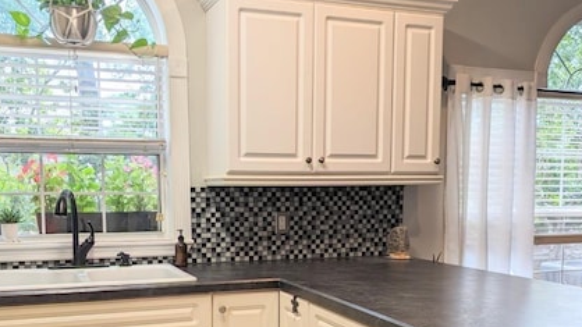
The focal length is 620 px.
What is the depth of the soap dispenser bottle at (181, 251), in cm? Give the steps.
Endpoints: (182, 230), (180, 267)
Actual size ≈ 18.0 cm
Apparent size = √((182 − 180)² + (267 − 230)²) = 37 px
Depth = focal length × actual size / apparent size = 620 × 18.0 / 37 = 301.6 cm
